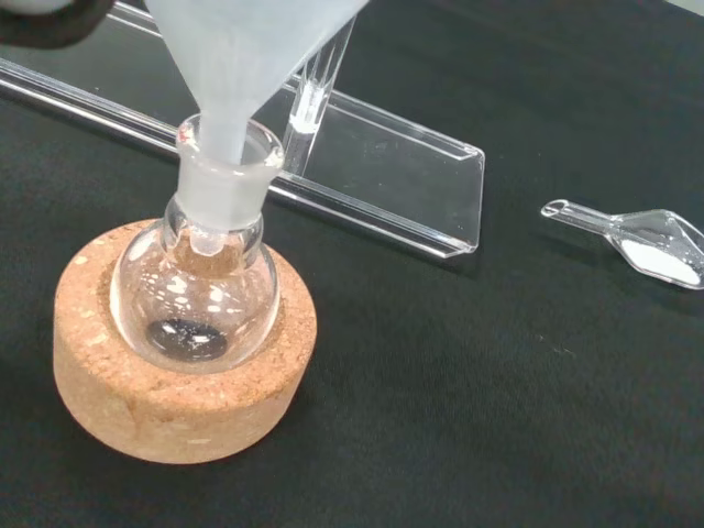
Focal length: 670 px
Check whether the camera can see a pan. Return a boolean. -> False
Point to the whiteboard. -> Not found
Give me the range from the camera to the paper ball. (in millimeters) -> Not in frame
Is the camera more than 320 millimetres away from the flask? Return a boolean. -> False
